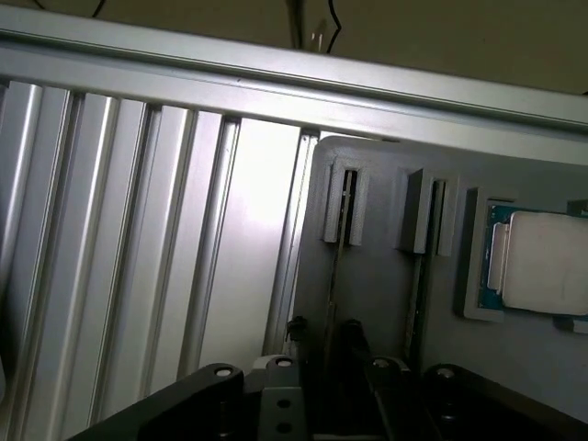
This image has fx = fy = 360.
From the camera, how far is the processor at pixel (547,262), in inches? The depth is 6.0 in.
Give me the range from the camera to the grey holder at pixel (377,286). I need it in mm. 167 mm.
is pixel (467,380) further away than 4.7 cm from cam yes
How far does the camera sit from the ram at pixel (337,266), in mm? The camera is 164 mm from the ram at pixel (337,266).
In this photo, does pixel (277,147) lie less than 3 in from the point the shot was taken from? no
